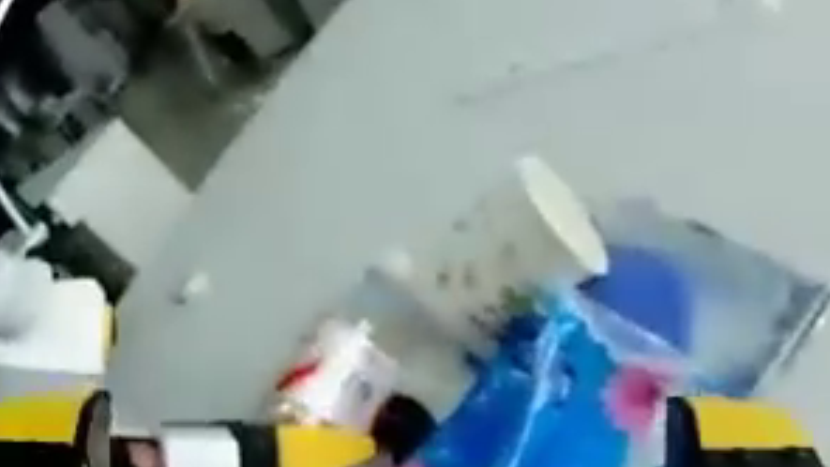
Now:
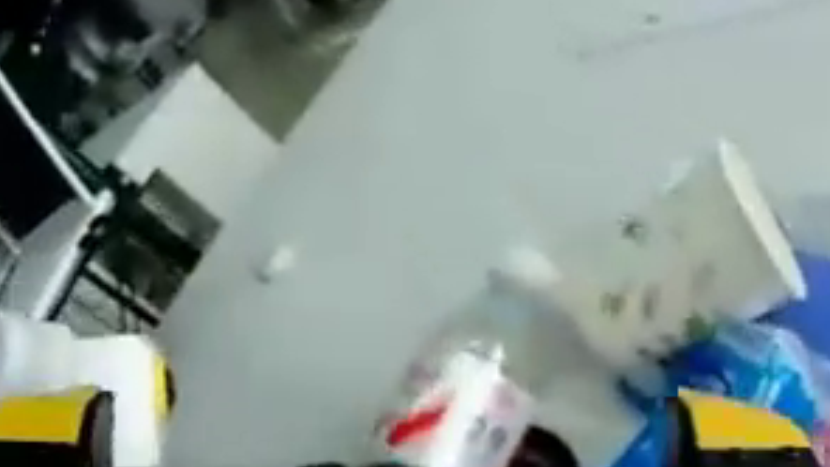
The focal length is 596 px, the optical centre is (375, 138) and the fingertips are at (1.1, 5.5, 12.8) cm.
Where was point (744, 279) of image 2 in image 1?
[538, 253]
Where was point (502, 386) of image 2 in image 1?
[368, 349]
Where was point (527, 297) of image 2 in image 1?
[395, 287]
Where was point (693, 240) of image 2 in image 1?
[497, 225]
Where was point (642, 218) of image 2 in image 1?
[468, 215]
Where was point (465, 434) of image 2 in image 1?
[339, 384]
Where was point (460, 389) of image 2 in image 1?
[335, 348]
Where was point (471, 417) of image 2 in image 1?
[343, 371]
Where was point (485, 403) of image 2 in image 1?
[355, 361]
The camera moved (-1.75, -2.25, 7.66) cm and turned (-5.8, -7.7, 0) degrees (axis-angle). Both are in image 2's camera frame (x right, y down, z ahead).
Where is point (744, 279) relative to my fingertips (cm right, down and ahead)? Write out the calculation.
Match in image 1: (538, 253)
Lens distortion: too large to triangulate
Estimated depth ≈ 17.0 cm
Right of the camera ≈ 12.5 cm
Down from the camera ≈ 4.8 cm
From the fingertips = (right, down, depth) - fingertips = (12.5, 4.8, 17.0) - (1.1, 5.5, 12.8) = (11.4, -0.7, 4.2) cm
Between the fingers? no
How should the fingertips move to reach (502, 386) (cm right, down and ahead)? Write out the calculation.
Match in image 1: (368, 349)
Lens distortion: too large to triangulate
Estimated depth ≈ 22.2 cm
Right of the camera ≈ 5.1 cm
Down from the camera ≈ 10.0 cm
From the fingertips = (right, down, depth) - fingertips = (5.1, 10.0, 22.2) - (1.1, 5.5, 12.8) = (4.0, 4.5, 9.4) cm
Between the fingers? no
